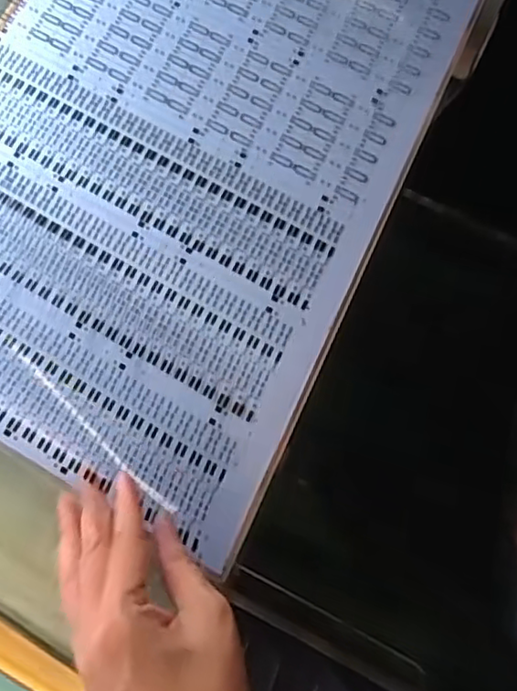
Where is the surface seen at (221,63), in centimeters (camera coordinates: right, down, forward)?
(-2.6, -21.4, 41.6)

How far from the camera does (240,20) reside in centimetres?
42.4

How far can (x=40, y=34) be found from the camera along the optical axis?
0.393 metres

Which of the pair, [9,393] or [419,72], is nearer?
[9,393]

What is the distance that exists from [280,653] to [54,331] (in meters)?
0.649

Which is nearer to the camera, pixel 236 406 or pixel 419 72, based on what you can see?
pixel 236 406

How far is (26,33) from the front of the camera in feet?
1.284

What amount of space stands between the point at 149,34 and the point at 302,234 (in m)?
0.195

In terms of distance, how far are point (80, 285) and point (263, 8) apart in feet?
0.858

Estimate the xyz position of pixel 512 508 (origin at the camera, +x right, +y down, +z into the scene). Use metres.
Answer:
(0.435, 0.265, 1.240)

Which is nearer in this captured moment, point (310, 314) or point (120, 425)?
point (120, 425)

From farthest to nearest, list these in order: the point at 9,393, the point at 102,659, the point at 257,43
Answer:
the point at 257,43, the point at 9,393, the point at 102,659

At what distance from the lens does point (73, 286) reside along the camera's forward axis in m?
0.382

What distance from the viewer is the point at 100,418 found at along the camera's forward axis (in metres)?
0.369

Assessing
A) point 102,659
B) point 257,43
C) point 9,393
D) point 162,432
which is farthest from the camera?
point 257,43

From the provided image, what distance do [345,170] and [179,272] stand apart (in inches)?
5.64

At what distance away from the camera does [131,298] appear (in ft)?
1.283

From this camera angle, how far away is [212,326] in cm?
40.2

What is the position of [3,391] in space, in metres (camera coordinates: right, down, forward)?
(-0.151, 0.027, 0.342)

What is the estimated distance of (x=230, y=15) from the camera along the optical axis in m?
0.422

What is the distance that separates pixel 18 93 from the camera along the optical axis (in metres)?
0.387

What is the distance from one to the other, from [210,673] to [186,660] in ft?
0.037

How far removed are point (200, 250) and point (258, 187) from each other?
0.206ft
